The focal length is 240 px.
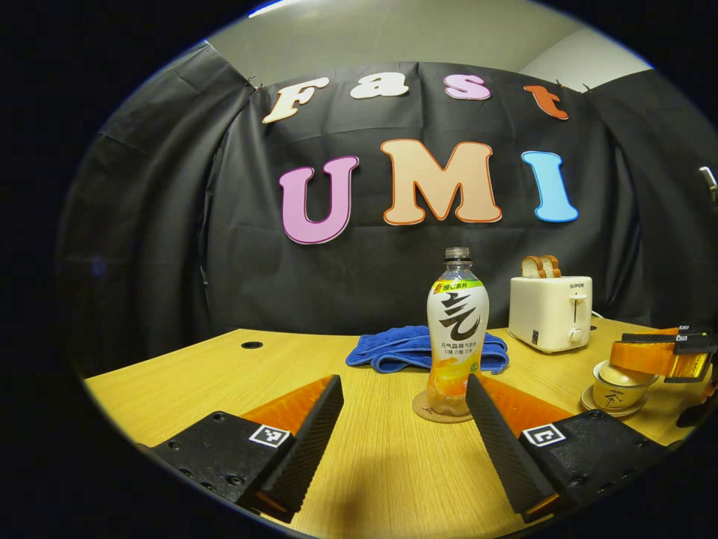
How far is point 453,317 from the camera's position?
203 millimetres

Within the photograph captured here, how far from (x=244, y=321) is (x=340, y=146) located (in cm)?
82.3

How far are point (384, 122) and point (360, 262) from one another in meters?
0.615

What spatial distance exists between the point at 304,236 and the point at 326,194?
0.603 feet

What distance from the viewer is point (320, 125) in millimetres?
830

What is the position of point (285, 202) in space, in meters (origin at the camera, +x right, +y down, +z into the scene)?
(-0.284, -0.279, 0.839)

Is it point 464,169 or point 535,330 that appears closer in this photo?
point 535,330

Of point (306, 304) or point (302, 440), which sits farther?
point (306, 304)

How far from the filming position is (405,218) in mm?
711

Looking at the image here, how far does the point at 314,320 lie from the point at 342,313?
0.109 meters

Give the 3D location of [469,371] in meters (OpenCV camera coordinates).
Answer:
(0.105, 0.117, 0.200)

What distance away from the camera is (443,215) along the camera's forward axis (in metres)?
0.684

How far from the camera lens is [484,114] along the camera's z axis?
0.665m

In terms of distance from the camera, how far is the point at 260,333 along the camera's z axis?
2.152 feet

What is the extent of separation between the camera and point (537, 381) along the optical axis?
23.8 cm

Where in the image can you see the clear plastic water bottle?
(457, 329)

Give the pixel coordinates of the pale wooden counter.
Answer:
[376,479]

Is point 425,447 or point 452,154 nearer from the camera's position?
point 425,447

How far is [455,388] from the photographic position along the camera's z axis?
0.201m
